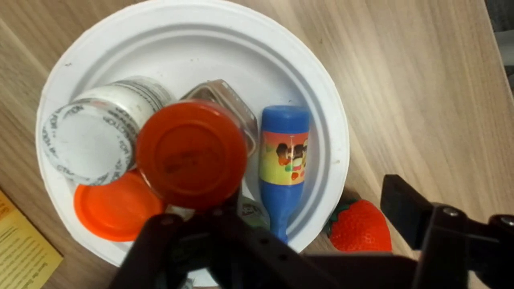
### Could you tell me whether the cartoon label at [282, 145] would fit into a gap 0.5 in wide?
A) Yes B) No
B)

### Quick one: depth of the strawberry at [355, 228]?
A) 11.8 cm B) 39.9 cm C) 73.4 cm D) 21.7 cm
D)

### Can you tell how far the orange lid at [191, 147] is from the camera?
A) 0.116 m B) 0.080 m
A)

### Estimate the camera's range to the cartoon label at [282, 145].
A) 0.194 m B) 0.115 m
A)

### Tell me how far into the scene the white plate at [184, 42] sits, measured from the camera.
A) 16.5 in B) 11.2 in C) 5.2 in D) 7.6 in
D)

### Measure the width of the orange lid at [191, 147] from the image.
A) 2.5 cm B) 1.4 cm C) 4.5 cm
C)

